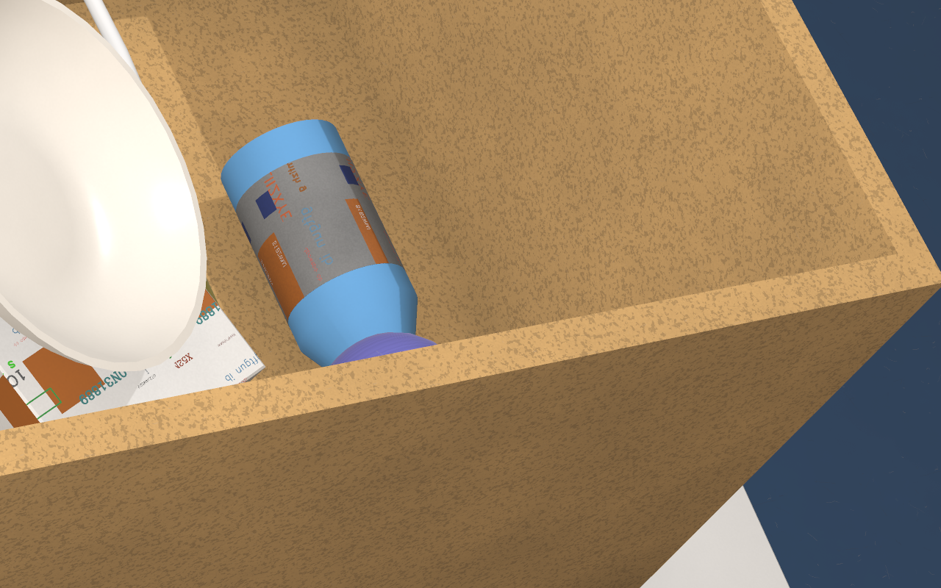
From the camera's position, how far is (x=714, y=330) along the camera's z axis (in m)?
1.147

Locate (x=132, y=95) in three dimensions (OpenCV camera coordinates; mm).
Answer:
(-109, -64, 1170)

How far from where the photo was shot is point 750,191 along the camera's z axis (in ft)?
4.126

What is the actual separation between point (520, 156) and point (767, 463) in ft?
4.293

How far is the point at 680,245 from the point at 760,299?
0.440ft

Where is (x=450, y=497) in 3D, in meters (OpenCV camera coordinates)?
(-0.007, 0.067, 1.180)

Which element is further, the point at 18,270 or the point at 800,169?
the point at 800,169

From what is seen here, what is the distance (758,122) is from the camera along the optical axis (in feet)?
4.097

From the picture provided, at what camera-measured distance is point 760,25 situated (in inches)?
48.82

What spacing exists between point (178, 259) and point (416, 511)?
0.113 m

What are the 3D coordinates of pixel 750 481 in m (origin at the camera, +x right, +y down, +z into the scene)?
(0.203, 0.137, 2.628)

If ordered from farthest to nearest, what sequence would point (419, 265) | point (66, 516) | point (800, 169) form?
point (419, 265) → point (800, 169) → point (66, 516)

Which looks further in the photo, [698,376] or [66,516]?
[698,376]

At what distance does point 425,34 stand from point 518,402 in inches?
12.09

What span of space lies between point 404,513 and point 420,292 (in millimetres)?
231

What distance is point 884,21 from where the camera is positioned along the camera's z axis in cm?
296.2

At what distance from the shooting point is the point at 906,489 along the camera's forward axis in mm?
2692

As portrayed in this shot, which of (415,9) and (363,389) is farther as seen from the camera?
(415,9)

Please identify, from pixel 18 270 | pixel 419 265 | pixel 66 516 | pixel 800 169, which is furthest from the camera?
pixel 419 265

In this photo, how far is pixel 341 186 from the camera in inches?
52.74

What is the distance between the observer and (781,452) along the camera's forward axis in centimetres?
265.7

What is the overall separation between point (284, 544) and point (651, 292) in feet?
0.721

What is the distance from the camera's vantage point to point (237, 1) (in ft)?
4.699
